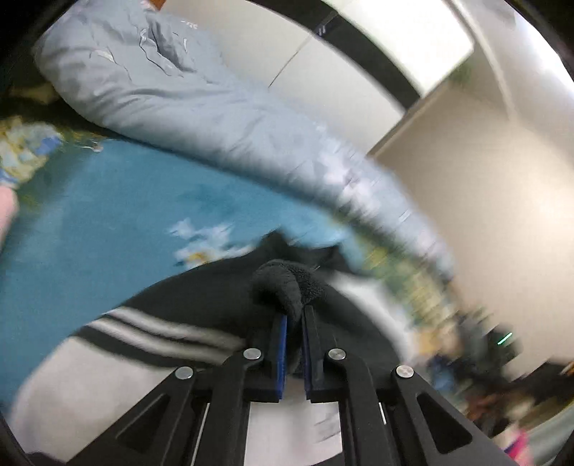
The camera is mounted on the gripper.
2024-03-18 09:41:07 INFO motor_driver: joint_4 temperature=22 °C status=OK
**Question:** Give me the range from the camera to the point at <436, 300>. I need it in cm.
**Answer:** The depth is 63.4 cm.

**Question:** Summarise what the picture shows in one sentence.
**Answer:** A dark gripper reaches toward a bunched-up black and white garment lying on a bed with blue flowered fabric and a pale, puffy cover.

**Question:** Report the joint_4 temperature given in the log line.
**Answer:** 22 °C

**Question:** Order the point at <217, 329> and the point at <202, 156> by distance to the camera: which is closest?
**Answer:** The nearer one is the point at <217, 329>.

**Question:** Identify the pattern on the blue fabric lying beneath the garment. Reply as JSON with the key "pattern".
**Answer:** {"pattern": "floral"}

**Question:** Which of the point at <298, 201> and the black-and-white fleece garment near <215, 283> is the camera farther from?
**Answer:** the point at <298, 201>

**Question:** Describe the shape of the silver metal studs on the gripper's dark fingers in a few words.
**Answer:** small and round

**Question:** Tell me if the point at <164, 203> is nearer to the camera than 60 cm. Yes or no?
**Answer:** yes

